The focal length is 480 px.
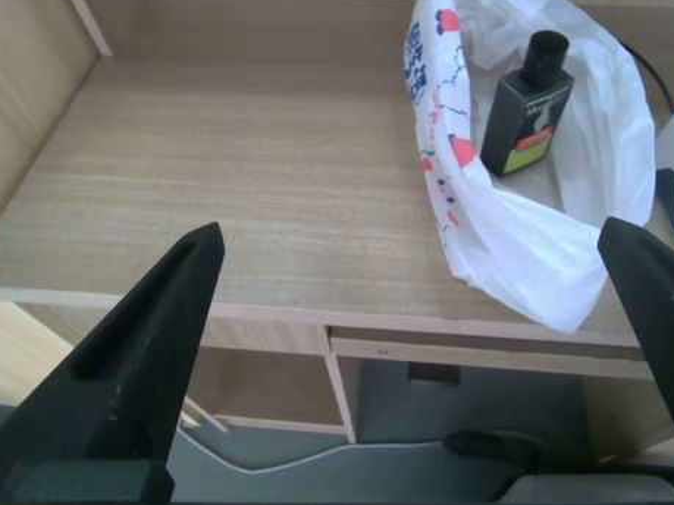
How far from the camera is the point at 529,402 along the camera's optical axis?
0.931 meters

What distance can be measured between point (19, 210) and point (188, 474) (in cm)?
65.4

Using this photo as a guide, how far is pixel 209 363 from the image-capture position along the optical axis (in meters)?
0.830

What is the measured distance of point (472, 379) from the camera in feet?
3.175

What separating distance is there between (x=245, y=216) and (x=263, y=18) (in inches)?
11.80

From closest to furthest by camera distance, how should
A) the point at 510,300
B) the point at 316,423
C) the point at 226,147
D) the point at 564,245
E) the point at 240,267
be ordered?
the point at 564,245, the point at 510,300, the point at 240,267, the point at 226,147, the point at 316,423

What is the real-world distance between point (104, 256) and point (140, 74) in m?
0.238

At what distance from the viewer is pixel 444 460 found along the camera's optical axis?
0.889m

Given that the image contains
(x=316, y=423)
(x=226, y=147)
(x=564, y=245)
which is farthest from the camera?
(x=316, y=423)

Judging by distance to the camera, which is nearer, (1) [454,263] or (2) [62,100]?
(1) [454,263]

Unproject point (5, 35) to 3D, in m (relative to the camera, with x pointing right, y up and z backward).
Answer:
(-0.295, 0.193, -0.447)

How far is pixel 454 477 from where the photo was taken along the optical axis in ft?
2.864

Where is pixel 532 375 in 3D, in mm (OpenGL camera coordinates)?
(398, -251, -963)

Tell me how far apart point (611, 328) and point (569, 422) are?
65.8cm

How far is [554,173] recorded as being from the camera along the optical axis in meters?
0.417

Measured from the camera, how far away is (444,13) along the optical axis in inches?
14.36

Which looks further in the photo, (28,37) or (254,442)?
(254,442)

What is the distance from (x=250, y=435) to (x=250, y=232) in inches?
25.66

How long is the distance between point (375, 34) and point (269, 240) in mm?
304

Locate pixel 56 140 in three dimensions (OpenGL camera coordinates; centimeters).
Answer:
(-27.4, 11.0, -48.8)

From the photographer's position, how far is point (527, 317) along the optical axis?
0.353 m

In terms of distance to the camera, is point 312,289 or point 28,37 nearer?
point 312,289

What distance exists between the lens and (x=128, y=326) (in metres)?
0.096
